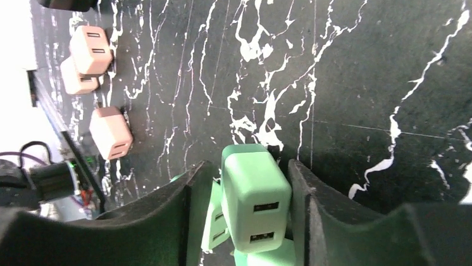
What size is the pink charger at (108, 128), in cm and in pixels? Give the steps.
Actual span ≈ 5.7 cm
Edges: (98, 108), (122, 156)
Span in pixels = √((122 - 98)² + (156 - 108)²) = 54 px
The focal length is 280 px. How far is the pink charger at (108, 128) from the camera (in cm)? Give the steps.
Distance = focal length × actual span / span in pixels = 280 × 5.7 / 54 = 29.6 cm
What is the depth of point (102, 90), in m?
0.335
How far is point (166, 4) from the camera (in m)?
0.207
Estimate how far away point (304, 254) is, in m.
0.094
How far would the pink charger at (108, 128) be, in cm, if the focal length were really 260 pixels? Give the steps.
Distance = focal length × actual span / span in pixels = 260 × 5.7 / 54 = 27.4 cm
